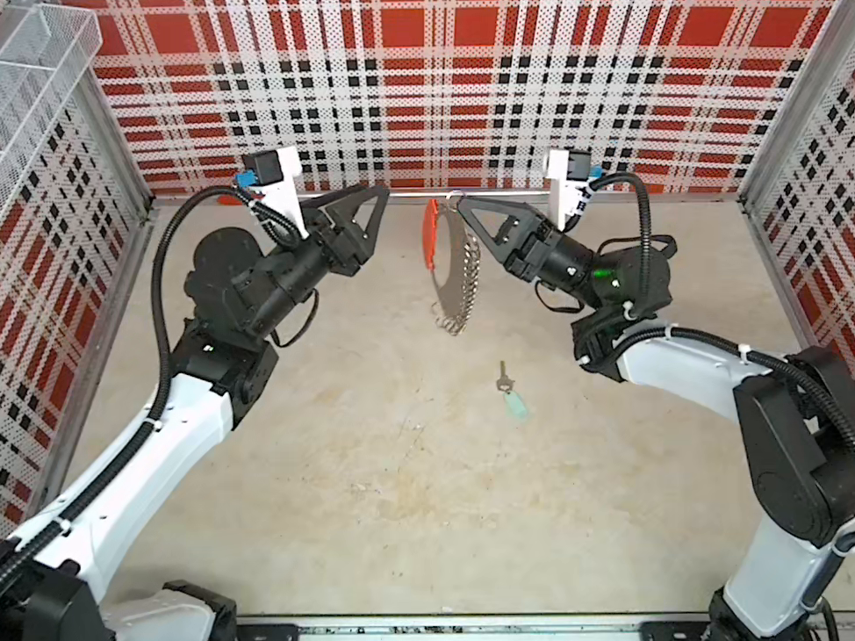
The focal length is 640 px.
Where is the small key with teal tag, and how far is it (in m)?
(505, 383), 0.993 m
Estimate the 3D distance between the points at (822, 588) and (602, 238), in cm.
37.1
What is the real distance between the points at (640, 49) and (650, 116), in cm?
15.1
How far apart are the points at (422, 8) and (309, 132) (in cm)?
32.7
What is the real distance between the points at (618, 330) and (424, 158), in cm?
65.9
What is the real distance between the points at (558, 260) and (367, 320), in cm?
45.1
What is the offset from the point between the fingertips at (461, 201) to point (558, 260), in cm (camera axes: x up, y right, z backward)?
-6.4, 10.5, 0.8
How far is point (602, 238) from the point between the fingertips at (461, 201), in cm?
15.8
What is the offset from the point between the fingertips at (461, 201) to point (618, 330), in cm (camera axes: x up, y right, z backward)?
-13.9, 16.7, 1.7
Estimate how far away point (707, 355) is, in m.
0.588
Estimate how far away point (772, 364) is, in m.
0.529
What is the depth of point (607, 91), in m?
1.124
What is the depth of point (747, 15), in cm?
100.1
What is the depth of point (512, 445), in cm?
92.8
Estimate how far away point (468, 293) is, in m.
0.723
